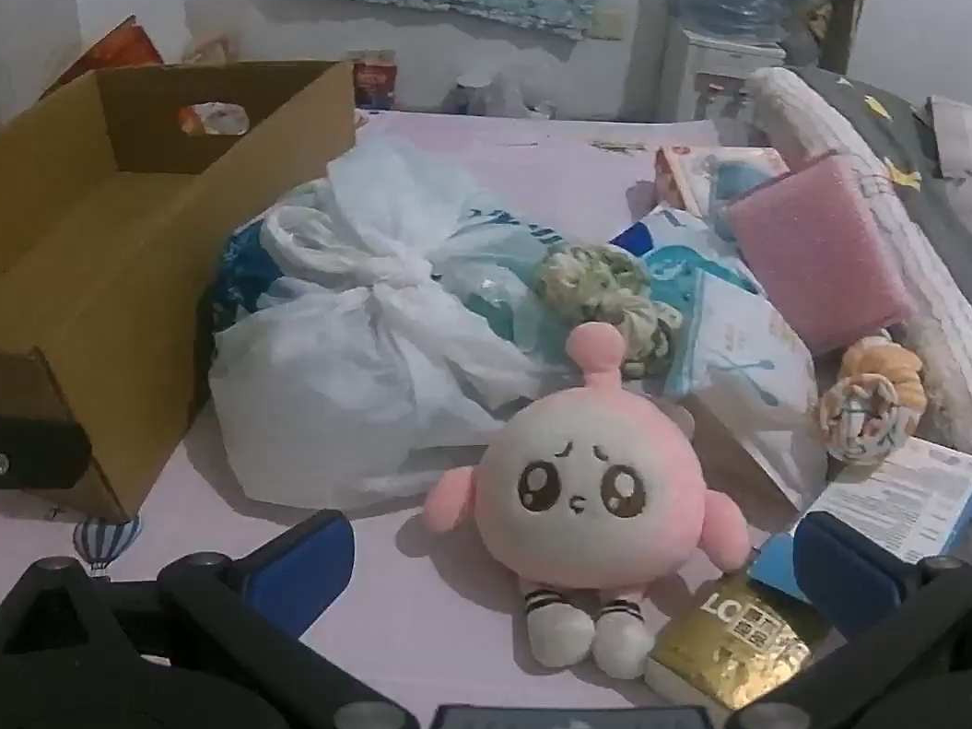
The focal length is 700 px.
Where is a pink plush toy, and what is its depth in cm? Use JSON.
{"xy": [590, 491], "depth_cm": 30.2}
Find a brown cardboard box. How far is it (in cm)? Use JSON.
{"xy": [52, 266], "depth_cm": 48.5}
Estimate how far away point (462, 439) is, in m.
0.360
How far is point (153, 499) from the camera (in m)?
0.350
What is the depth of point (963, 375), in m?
0.358
